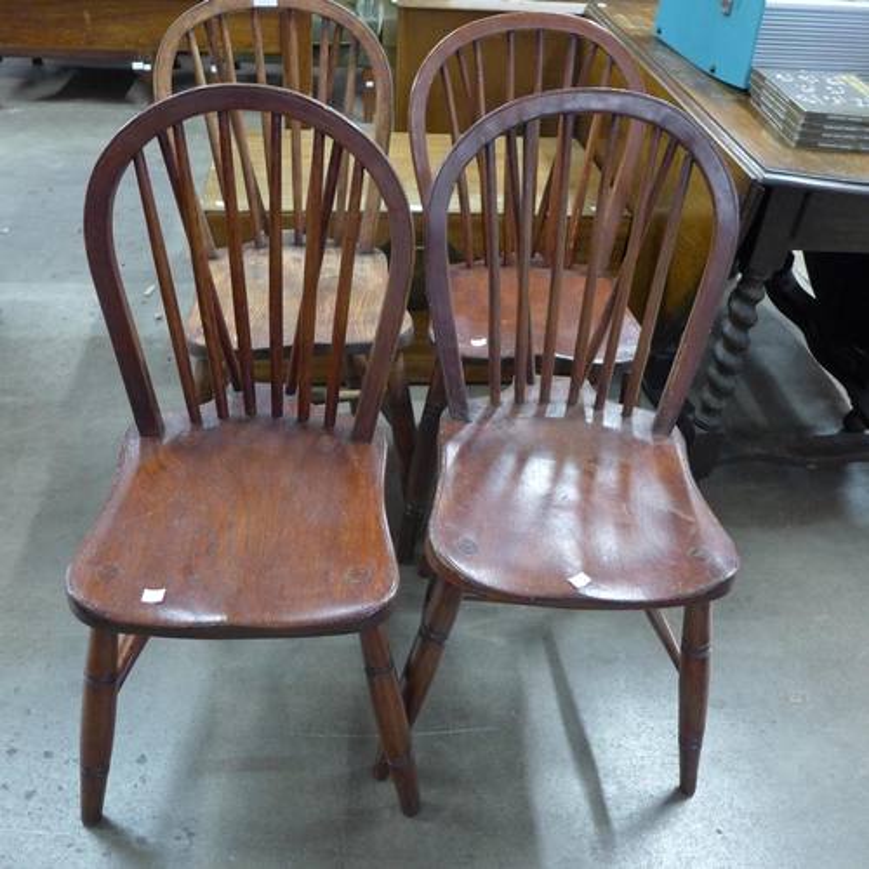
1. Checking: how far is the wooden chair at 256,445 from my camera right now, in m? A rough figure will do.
1.62 m.
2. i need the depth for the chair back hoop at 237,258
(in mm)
1528 mm.
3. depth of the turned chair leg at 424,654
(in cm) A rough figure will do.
156 cm.
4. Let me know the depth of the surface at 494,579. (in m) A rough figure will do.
1.44 m.
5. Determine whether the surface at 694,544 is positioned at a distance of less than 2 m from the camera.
Yes.
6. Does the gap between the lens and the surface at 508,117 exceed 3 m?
No.
